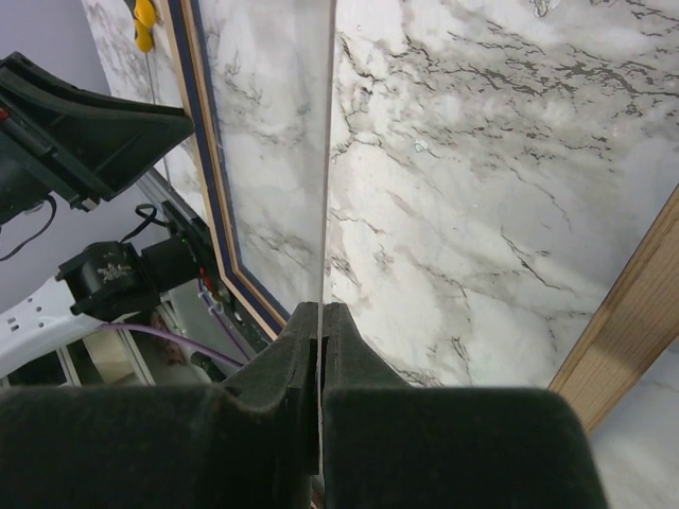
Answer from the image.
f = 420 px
The camera depth at the spot at pixel column 33, row 335 is 44.8cm.
The depth of the spot at pixel column 35, row 73 exceeds that of the spot at pixel column 547, row 361 by 11.8cm.
Judging by eye, the spot at pixel column 29, row 355 is 45.9cm from the camera.
From the lens, the spot at pixel column 402, row 291 is about 23.0cm away.
Taking depth into account, the spot at pixel column 402, row 291 and the spot at pixel column 35, row 73 are 29.4cm apart.
The spot at pixel column 660, row 126 has a depth from the camera of 10.8cm.
The picture puts the spot at pixel column 88, row 81 at a depth of 61.7cm.
